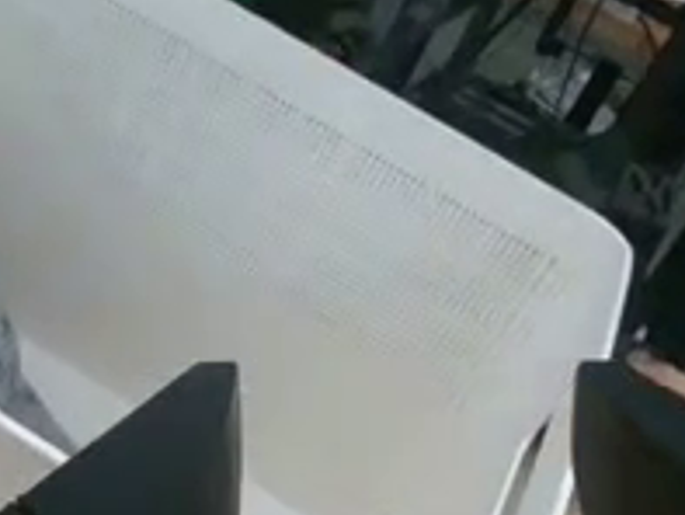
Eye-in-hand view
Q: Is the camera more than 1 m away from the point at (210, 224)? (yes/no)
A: no
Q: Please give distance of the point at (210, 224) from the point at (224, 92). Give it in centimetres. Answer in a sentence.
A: The point at (210, 224) and the point at (224, 92) are 6.6 cm apart.
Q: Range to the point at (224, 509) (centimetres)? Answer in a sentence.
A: In this image, the depth of the point at (224, 509) is roughly 9.3 cm.
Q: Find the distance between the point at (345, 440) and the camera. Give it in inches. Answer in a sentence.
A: Relative to the camera, the point at (345, 440) sits at a depth of 22.0 in.
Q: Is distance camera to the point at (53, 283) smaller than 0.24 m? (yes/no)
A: no
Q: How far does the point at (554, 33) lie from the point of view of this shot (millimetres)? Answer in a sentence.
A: From the lens, the point at (554, 33) is about 1858 mm away.
